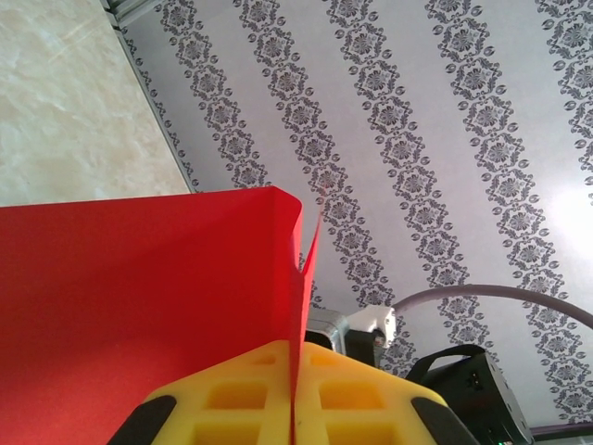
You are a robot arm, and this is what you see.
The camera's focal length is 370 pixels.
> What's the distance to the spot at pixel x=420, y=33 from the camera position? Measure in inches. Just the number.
21.7
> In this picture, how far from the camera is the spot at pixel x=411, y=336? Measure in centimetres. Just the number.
68.6
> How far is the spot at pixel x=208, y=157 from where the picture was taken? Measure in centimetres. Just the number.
66.7
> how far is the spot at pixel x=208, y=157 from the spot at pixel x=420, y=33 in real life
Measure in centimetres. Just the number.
40.2
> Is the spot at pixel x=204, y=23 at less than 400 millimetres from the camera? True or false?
False
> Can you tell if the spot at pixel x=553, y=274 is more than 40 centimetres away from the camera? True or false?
True
